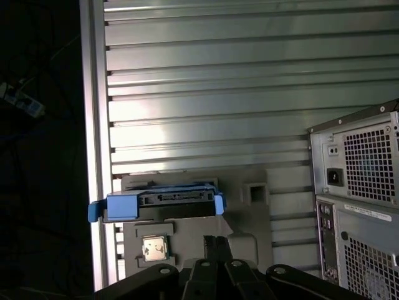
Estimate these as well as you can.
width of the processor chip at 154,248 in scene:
0.03 metres.
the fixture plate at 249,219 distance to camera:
0.37 metres.
